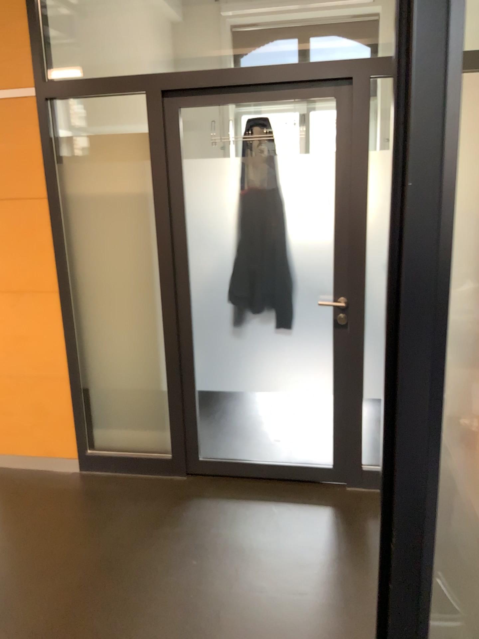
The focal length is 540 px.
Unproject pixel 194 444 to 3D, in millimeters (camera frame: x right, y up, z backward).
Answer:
(-254, -763, -3102)

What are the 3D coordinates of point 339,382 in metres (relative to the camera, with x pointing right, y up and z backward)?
(0.53, -0.36, -2.79)

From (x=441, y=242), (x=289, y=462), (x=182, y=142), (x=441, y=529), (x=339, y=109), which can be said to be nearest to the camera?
(x=441, y=242)

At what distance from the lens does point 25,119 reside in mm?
2758

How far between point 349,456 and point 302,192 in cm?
143

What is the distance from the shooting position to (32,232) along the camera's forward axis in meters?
2.86

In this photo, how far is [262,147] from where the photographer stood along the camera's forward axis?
2.67 m

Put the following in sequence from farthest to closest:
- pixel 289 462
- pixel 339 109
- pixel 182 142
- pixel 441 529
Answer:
pixel 289 462
pixel 182 142
pixel 339 109
pixel 441 529

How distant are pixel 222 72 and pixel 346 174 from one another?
0.76 meters

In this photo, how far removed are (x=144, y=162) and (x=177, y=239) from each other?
444mm

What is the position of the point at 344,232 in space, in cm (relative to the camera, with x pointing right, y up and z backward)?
(52, 39, -261)

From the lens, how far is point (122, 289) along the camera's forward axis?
9.77 feet

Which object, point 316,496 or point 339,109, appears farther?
point 316,496

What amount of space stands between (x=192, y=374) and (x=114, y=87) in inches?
59.7

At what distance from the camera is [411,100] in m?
0.73

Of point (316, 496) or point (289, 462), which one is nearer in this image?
point (316, 496)

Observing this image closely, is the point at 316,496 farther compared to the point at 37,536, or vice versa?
the point at 316,496

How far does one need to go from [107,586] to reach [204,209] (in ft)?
5.82

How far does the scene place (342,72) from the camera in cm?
240

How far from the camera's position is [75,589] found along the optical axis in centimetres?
222

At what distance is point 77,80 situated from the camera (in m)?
2.72

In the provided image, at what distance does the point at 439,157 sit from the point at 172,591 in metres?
2.06

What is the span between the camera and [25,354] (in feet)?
10.0
